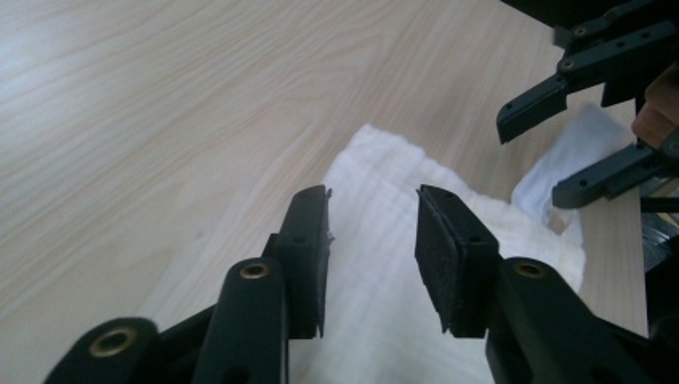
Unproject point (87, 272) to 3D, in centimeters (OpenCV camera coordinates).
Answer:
(-10.3, 3.4, 14.2)

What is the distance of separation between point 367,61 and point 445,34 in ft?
0.352

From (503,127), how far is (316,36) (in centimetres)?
16.0

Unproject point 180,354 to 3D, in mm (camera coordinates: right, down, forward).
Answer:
(-29, 30, 63)

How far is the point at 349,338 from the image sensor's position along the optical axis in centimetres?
15.2

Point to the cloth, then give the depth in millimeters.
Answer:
(385,319), 161 millimeters

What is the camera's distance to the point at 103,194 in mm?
161

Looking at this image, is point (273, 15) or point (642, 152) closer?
point (642, 152)

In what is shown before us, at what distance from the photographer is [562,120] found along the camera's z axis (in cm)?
29.4

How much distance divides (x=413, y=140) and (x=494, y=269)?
0.560 ft

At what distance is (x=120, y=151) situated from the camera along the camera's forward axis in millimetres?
176

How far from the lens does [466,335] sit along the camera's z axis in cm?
7.8

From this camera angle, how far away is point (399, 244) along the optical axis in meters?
0.181

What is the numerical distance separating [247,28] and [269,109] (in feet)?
0.275

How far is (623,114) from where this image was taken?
32.4 cm

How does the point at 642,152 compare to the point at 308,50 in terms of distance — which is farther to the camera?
the point at 308,50

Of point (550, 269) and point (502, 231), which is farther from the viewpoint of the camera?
point (502, 231)

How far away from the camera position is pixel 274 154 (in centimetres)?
19.8
